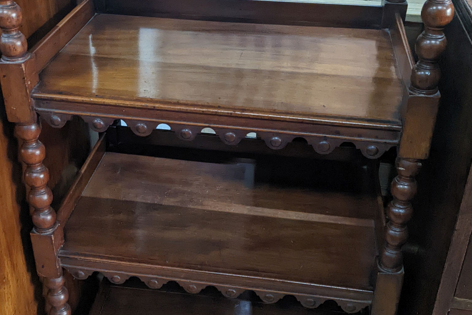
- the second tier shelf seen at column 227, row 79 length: 607 mm
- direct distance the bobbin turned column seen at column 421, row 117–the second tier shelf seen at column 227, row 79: 326 mm
